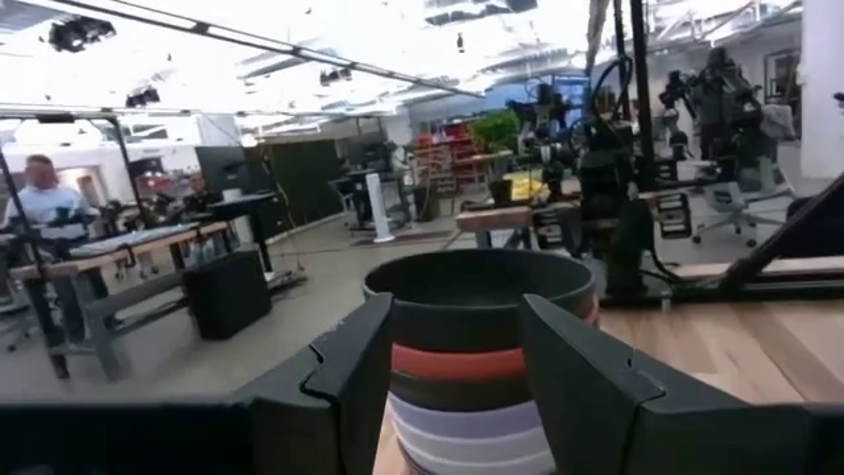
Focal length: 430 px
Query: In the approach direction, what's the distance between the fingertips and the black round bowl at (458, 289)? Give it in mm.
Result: 207
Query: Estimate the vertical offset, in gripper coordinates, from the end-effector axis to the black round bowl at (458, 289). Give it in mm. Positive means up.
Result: -95
